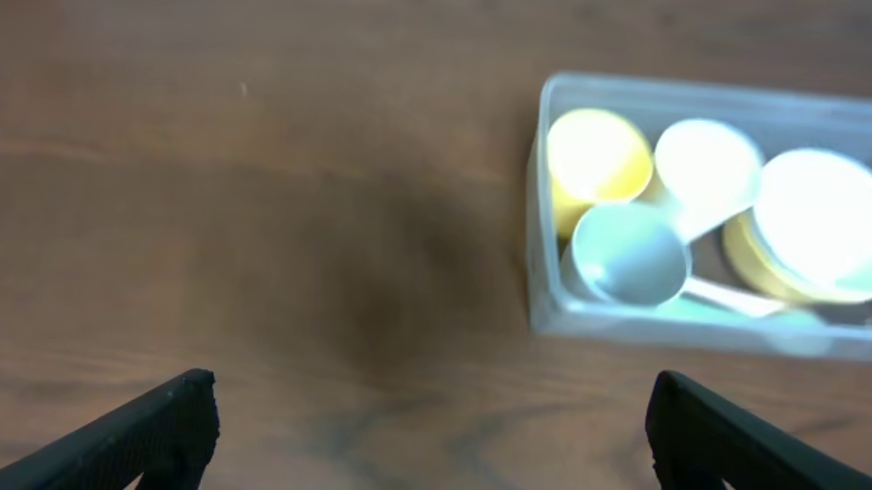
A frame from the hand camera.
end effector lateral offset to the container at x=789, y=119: right by 11 inches
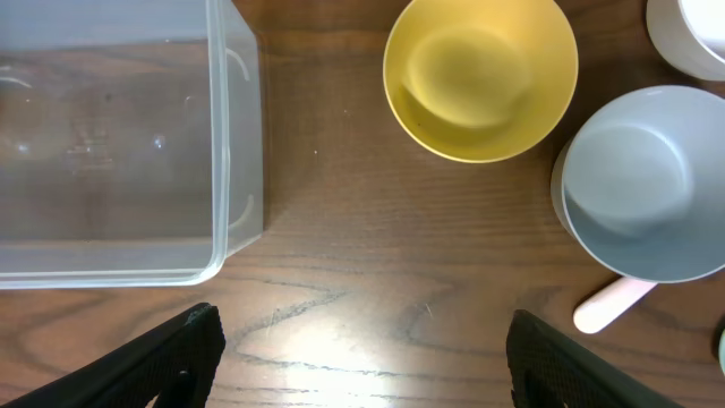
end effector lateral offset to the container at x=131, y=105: left by 7 inches
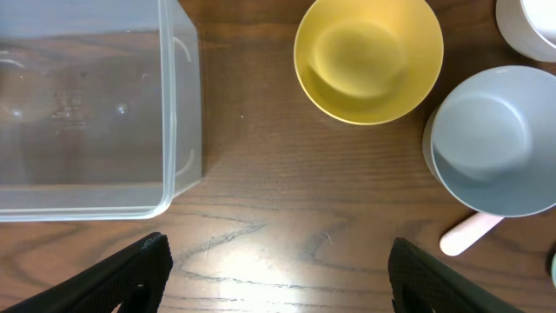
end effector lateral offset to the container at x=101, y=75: left by 7 inches
